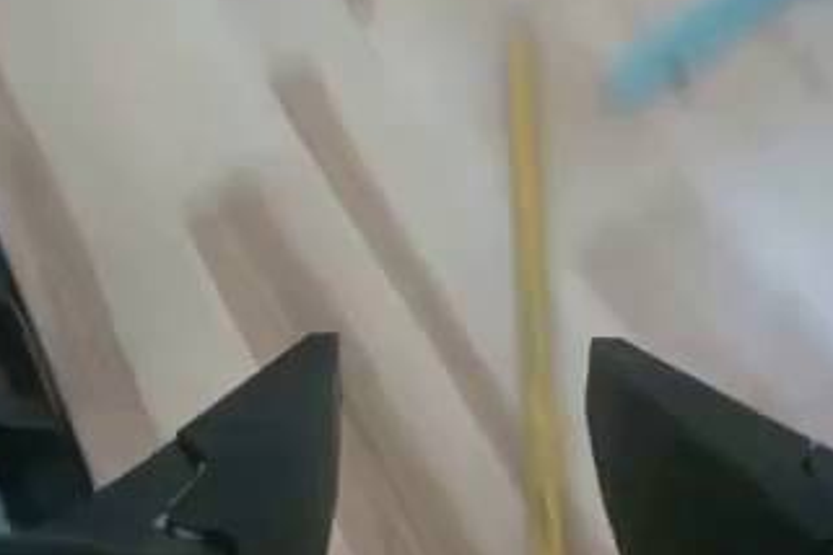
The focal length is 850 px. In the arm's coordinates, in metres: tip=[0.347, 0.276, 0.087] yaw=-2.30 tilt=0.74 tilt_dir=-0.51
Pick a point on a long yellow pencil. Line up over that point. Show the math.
Long yellow pencil: pixel (543, 408)
Where the gripper would land: (517, 453)
Error right in the picture ~ 0.007 m
Error up in the picture ~ 0.010 m
Picture right, in the arm's axes = (cos(yaw), sin(yaw)) = (cos(-2.30), sin(-2.30)) = (-0.666, -0.746)
Picture up, in the arm's axes = (-sin(yaw), cos(yaw)) = (0.746, -0.666)
Move = error right * picture right + error up * picture up = 0.007 * (-0.666, -0.746) + 0.010 * (0.746, -0.666) = (0.003, -0.012) m
New position = tip + move = (0.347, 0.276) + (0.003, -0.012) = (0.350, 0.264) m
Distance to move = sqrt(0.003**2 + (-0.012)**2) = 0.012 m
Lined up before the move (within 0.02 m)? 0.012 < 0.02, so yes
